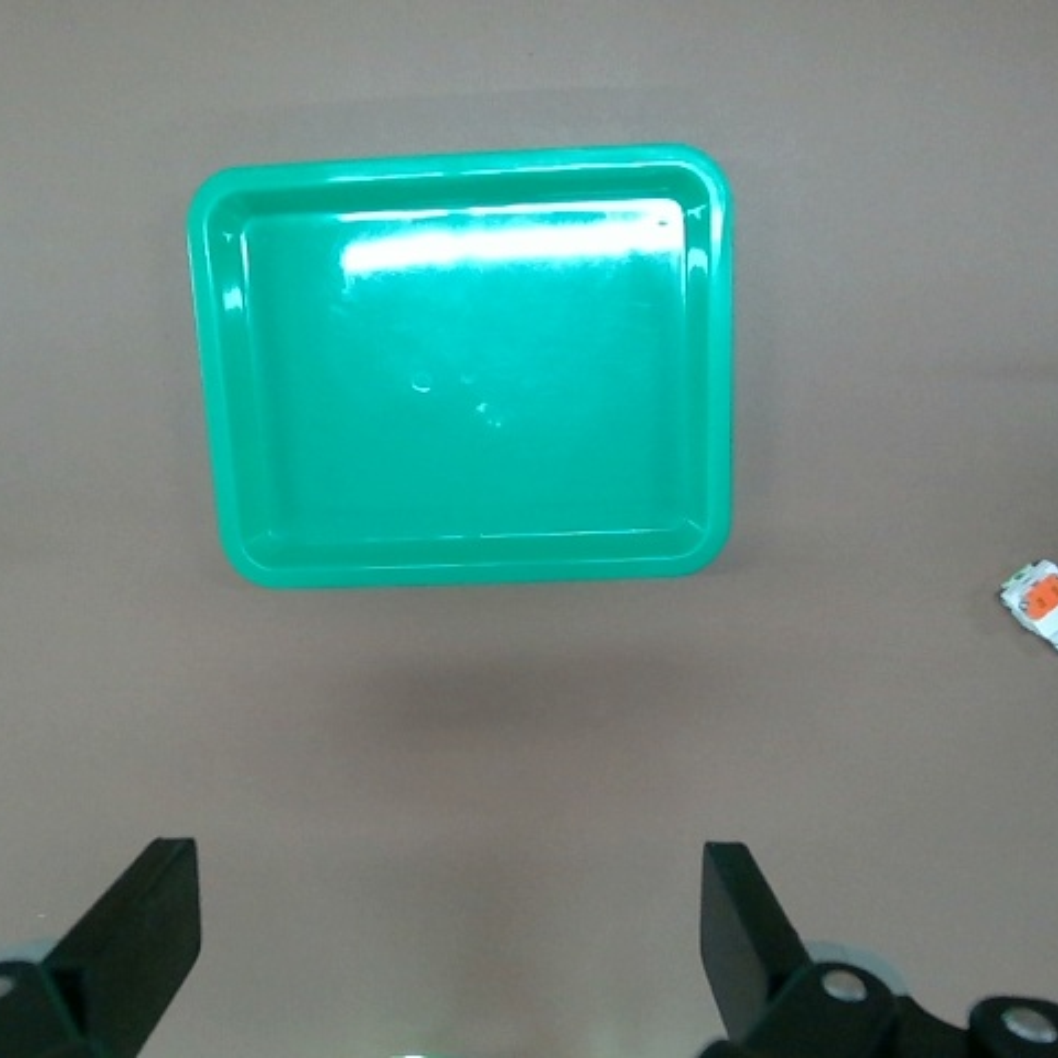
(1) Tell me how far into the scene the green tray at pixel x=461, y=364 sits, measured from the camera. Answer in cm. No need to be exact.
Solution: ~56 centimetres
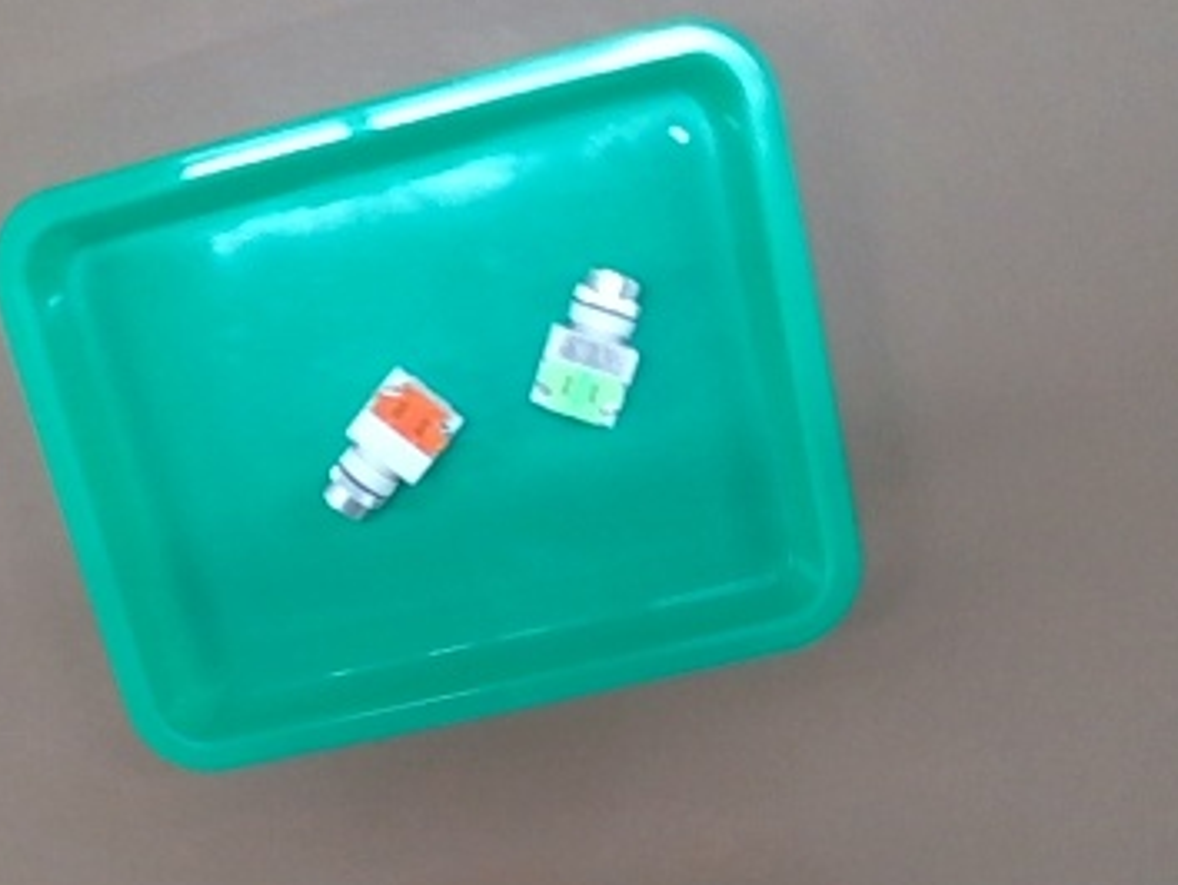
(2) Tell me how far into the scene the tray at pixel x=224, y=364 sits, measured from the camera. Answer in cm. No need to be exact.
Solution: ~57 centimetres
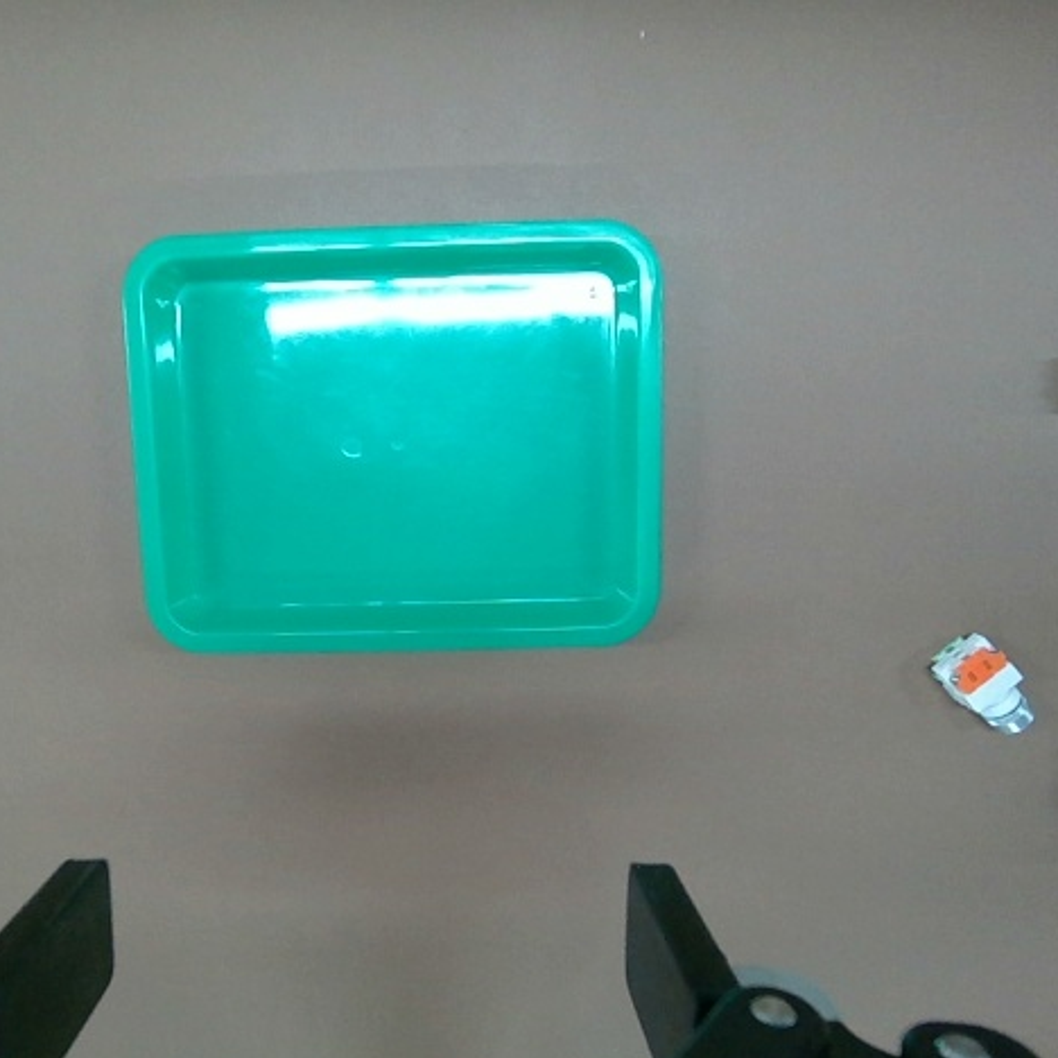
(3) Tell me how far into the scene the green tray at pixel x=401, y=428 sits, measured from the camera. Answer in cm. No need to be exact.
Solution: ~58 centimetres
